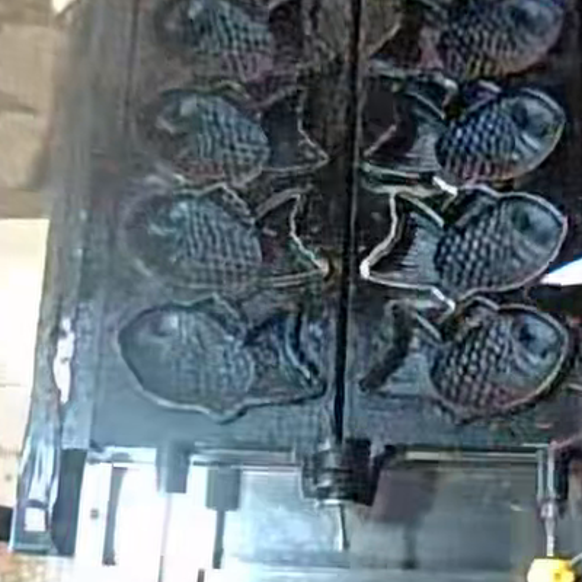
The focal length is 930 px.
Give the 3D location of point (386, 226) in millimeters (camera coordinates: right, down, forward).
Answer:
(63, -42, 611)

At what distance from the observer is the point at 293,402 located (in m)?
0.586

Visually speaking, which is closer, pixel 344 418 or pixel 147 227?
pixel 344 418

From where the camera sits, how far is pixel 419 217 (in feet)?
2.004

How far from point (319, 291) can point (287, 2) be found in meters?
0.217

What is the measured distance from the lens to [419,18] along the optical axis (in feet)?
2.173

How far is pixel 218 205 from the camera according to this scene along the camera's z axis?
2.092ft

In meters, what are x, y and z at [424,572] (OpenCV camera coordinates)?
(0.088, 0.188, 0.599)

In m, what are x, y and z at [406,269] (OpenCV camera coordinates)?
(0.075, -0.013, 0.600)

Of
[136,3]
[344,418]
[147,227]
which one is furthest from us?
[136,3]

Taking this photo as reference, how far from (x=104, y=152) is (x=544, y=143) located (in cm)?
30.1

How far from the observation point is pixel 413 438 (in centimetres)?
56.9

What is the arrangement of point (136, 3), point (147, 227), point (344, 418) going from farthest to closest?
1. point (136, 3)
2. point (147, 227)
3. point (344, 418)

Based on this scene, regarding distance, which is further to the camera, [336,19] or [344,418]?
[336,19]

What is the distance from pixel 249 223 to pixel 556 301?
8.15 inches

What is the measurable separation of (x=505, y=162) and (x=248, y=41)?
19.8 centimetres

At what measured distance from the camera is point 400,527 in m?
0.605

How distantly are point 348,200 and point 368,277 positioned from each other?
55mm

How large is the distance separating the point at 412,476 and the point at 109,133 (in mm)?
314

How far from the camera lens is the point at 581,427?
54.9cm

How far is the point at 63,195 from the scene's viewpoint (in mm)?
685

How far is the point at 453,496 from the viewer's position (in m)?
0.607
